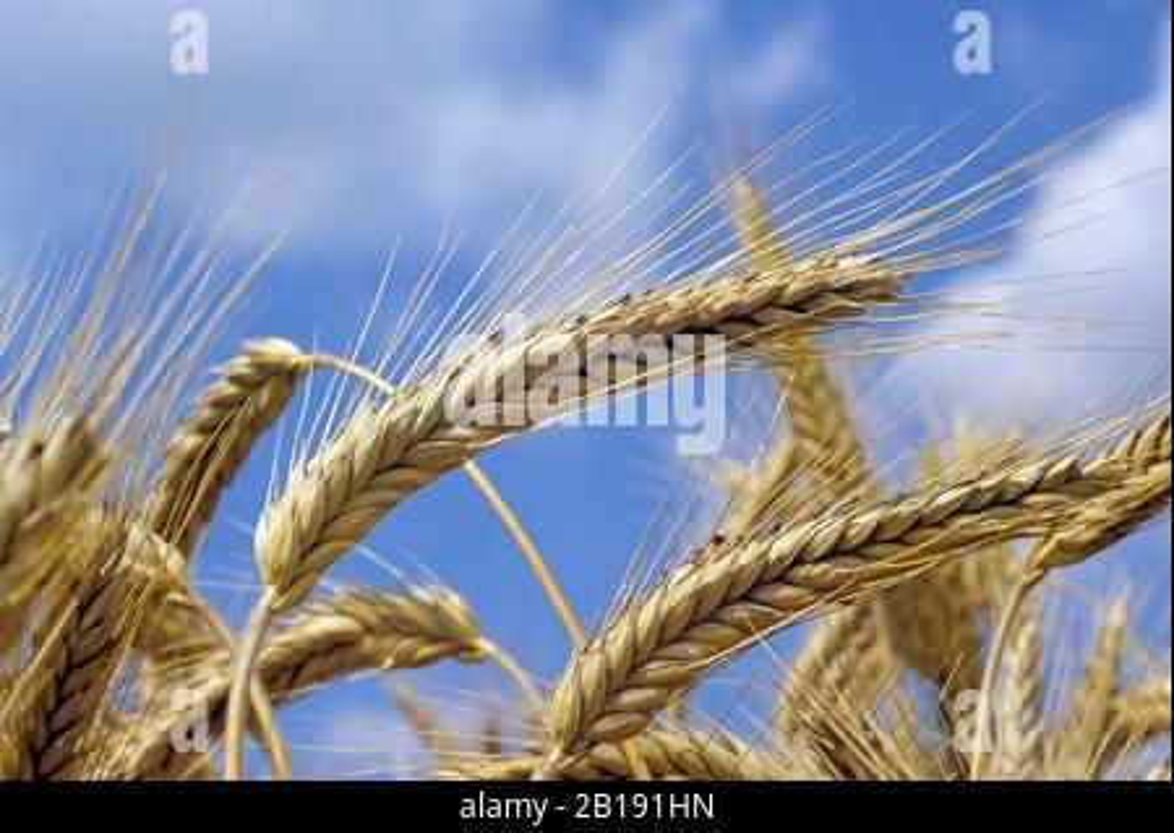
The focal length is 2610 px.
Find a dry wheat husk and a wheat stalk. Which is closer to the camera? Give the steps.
Dry wheat husk: at (444, 447), depth ≈ 35.8 cm
Wheat stalk: at (319, 659), depth ≈ 47.8 cm
Comparison: 35.8 < 47.8
Closer: dry wheat husk
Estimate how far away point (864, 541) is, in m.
0.365
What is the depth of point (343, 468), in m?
0.361
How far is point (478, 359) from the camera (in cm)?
35.8
